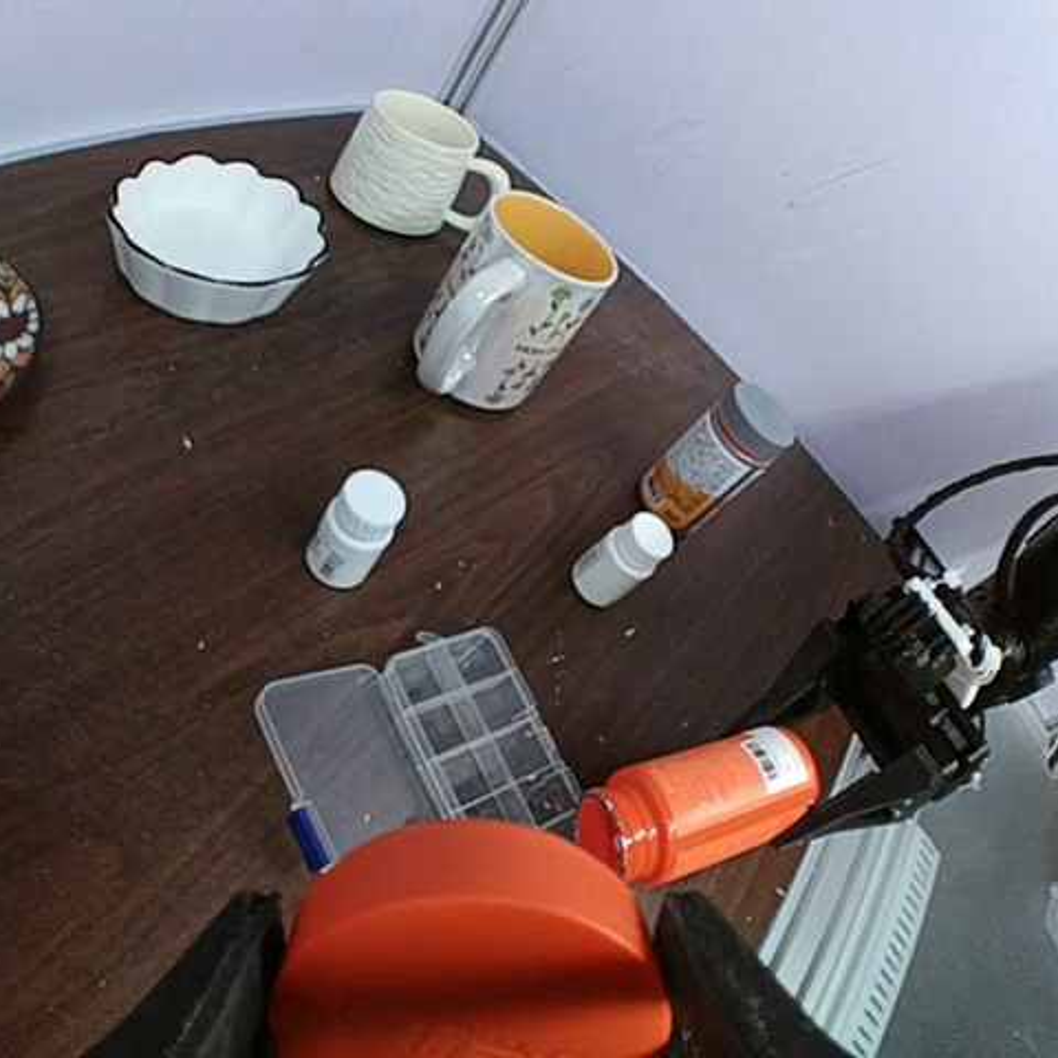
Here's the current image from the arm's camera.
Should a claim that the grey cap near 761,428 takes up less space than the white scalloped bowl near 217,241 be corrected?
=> No
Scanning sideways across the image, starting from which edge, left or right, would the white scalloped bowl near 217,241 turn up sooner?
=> Left
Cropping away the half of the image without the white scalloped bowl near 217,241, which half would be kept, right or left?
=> Left
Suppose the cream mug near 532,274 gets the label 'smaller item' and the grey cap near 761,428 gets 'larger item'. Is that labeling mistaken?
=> Yes
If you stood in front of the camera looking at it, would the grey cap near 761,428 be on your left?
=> Yes
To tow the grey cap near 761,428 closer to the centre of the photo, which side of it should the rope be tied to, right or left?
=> Left
